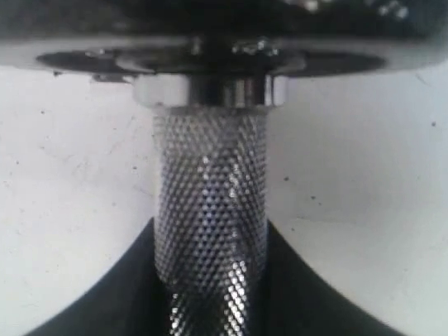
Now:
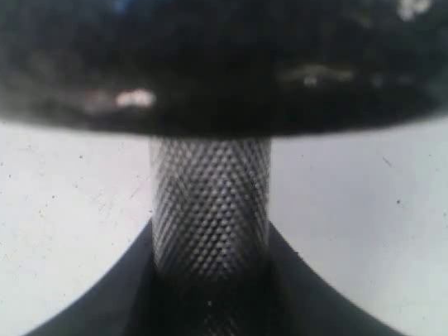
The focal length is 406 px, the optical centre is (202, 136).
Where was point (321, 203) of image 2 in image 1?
[340, 136]
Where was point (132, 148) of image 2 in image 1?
[103, 95]
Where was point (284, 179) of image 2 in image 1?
[292, 112]
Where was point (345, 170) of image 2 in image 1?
[367, 92]
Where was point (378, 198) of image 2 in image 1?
[410, 123]
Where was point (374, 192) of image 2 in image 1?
[404, 116]
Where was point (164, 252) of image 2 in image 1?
moved
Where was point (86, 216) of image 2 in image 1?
[59, 181]
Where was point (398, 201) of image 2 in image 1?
[436, 124]
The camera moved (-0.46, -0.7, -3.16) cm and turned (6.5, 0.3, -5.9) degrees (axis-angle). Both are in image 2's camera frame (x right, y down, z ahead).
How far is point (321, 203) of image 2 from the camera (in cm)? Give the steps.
Match in image 1: (340, 136)
Lens distortion: small
Without the rotation = (340, 136) rotated by (-6.5, -0.3, 5.9) degrees = (336, 196)
Disparity in x = 336 - 321 = 15 px
Pixels from centre = 336 - 202 = 134 px
Depth = (focal length × move right - pixels from centre × move ahead) / disparity = (406 × (-0.46) - 134 × (-3.16)) / 15 = (-186.76 - (-423.44)) / 15 = 236.68 / 15 = 15.8 cm
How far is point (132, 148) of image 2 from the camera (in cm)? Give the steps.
Match in image 1: (103, 95)
Lens distortion: small
Without the rotation = (103, 95) rotated by (-6.5, -0.3, 5.9) degrees = (104, 131)
Disparity in x = 104 - 132 = -28 px
Pixels from centre = 104 - 202 = -98 px
Depth = (focal length × move right - pixels from centre × move ahead) / disparity = (406 × (-0.46) - (-98) × (-3.16)) / (-28) = (-186.76 - 309.68) / (-28) = -496.44 / (-28) = 17.7 cm
